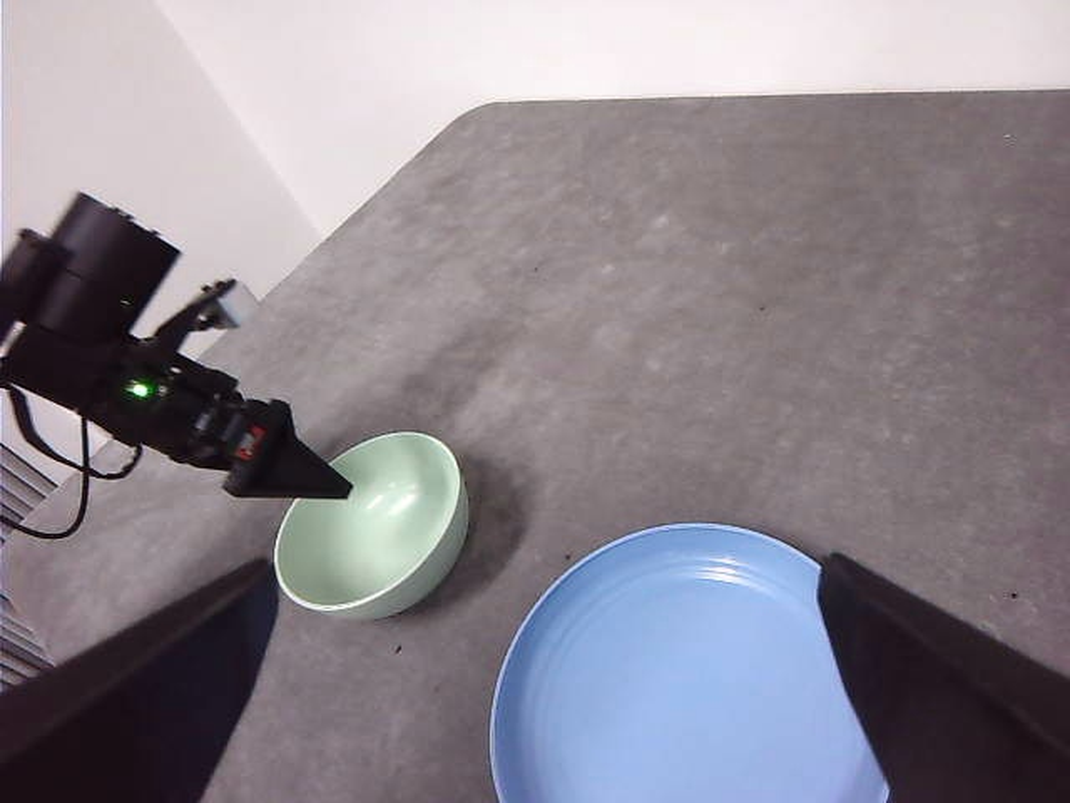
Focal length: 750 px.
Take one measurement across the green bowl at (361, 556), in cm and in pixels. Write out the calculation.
Physical size: about 13.4 cm
Edge pixels: (307, 606), (451, 451)
Apparent size = sqrt((451 - 307)^2 + (606 - 451)^2) = 212 px
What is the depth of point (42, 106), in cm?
113.3
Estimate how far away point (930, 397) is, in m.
0.460
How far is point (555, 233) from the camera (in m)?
0.737
